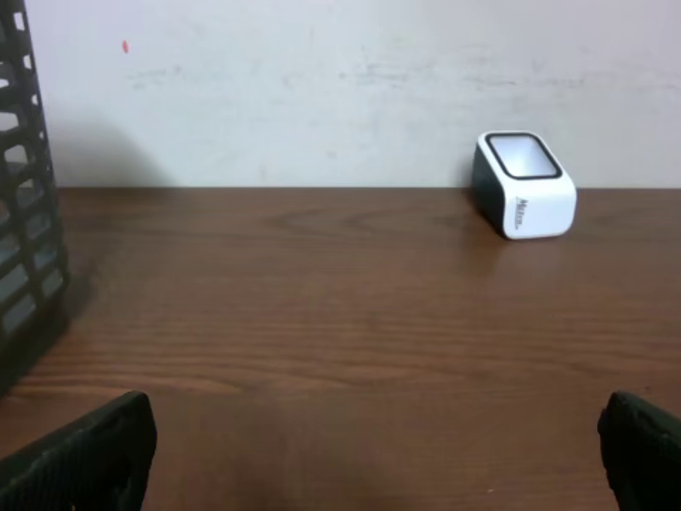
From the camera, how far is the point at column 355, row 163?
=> ~609 mm
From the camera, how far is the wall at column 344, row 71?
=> ~550 mm
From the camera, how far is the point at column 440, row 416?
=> ~302 mm
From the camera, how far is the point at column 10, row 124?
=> ~281 mm
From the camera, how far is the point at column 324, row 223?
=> ~538 mm
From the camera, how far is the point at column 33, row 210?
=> ~309 mm
